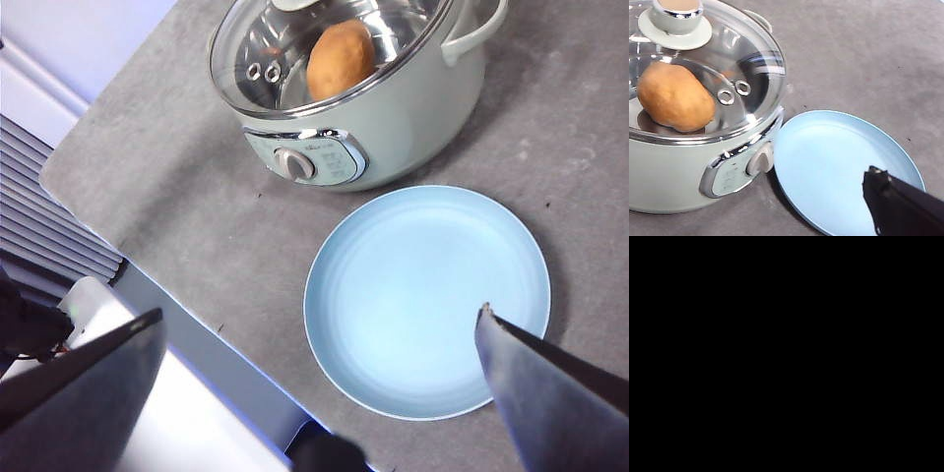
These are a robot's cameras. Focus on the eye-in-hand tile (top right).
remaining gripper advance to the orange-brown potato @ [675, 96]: 24 centimetres
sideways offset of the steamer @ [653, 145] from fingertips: 7 centimetres to the left
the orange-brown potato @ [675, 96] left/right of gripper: left
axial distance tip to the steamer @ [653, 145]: 16 centimetres
